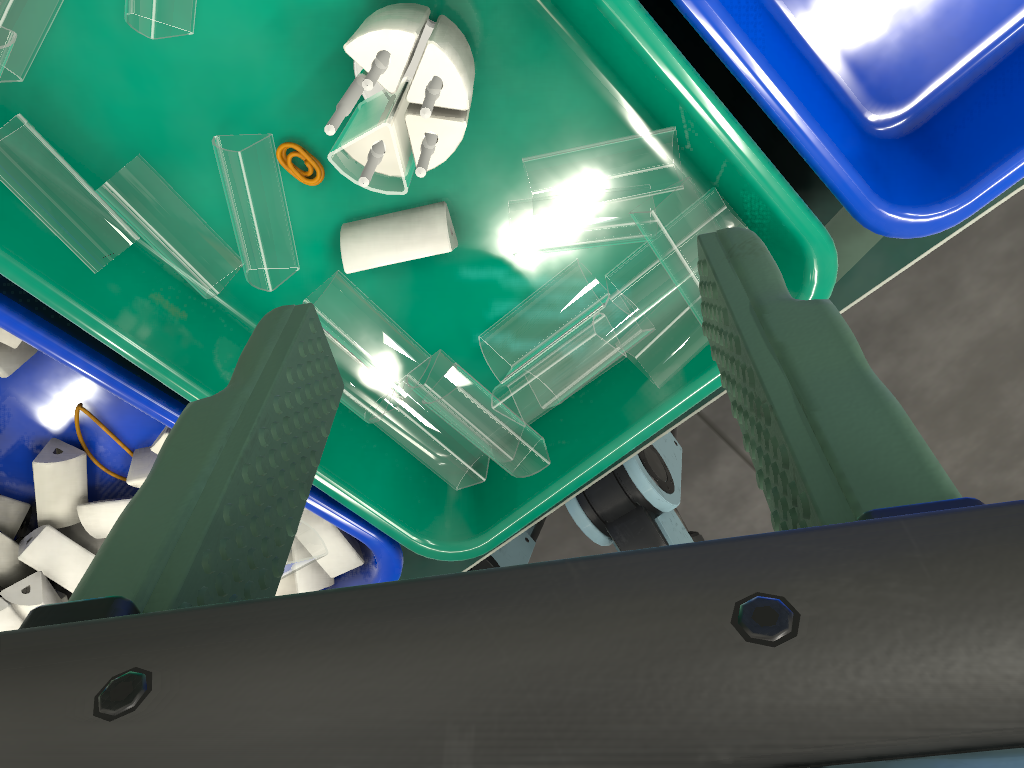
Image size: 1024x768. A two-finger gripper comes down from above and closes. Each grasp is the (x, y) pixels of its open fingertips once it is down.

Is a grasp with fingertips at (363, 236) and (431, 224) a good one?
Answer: No

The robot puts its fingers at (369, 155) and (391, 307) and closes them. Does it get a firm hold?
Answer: No

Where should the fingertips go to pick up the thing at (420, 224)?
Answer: [[309, 249], [488, 210]]

